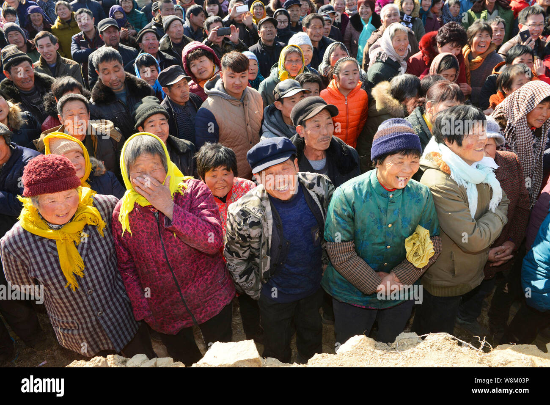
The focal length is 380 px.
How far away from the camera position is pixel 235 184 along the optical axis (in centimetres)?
373

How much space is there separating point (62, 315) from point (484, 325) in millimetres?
4338

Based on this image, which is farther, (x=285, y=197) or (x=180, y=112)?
(x=180, y=112)

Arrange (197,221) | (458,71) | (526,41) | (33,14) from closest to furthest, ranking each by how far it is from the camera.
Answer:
(197,221) < (458,71) < (526,41) < (33,14)

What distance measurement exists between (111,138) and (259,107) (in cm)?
184

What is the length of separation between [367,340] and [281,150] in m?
1.47

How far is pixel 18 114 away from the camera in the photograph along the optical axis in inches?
174

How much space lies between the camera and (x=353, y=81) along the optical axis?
4.77m

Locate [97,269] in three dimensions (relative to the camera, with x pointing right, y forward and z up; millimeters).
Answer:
(-1371, 2941, -518)

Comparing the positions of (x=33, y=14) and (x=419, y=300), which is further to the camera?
(x=33, y=14)

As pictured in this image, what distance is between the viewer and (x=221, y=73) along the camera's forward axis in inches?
194

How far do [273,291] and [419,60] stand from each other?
4.70 metres

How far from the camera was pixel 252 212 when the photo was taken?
292 centimetres

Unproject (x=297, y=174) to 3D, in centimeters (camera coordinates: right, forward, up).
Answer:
(18, 311, 23)

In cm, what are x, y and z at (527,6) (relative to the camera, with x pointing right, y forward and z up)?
(583, 876, 453)

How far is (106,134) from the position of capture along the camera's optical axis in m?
4.27

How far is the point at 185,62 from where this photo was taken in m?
5.34

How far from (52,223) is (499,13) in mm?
9940

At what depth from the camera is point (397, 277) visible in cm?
294

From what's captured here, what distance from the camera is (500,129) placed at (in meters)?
4.24

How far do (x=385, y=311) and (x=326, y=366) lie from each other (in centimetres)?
105

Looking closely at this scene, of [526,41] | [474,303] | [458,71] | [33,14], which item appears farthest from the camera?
[33,14]
